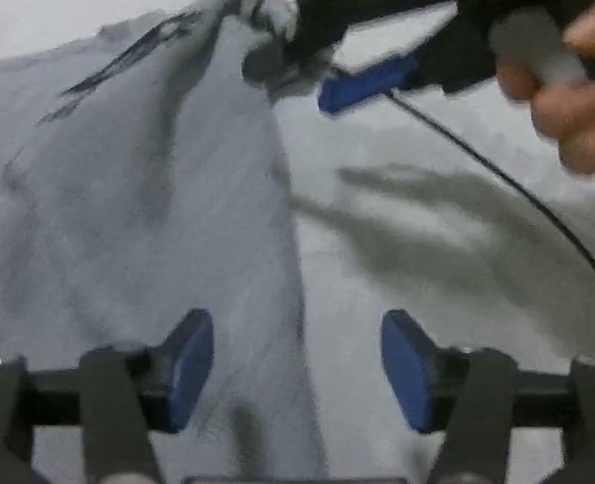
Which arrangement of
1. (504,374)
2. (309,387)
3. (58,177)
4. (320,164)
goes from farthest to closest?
(320,164) > (58,177) > (309,387) > (504,374)

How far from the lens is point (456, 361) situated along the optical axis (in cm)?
10.5

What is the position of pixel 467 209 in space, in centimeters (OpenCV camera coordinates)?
(9.4, -1.7, 31.5)

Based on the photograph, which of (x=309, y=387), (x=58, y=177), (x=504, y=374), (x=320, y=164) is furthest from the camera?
(x=320, y=164)

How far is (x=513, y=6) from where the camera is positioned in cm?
19.2

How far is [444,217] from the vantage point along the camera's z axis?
30.7 cm

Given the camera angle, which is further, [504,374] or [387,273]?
[387,273]

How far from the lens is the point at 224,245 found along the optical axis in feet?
0.888

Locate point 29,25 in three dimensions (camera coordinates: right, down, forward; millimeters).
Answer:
(-235, -185, 448)

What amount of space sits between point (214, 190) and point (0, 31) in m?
0.302

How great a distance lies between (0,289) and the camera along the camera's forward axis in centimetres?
23.0

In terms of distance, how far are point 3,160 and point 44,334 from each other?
127 millimetres

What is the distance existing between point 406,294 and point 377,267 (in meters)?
0.020

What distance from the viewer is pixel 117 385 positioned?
0.296 feet

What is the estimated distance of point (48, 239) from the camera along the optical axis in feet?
0.822

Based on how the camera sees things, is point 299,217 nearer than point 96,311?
No

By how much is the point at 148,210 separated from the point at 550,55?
192 mm

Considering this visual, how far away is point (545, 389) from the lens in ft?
0.300

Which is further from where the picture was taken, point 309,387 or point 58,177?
point 58,177

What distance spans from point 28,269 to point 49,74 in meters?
0.202

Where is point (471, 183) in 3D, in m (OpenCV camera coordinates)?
(0.103, -0.034, 0.334)

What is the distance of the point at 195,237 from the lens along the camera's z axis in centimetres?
27.2

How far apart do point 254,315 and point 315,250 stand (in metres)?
0.052
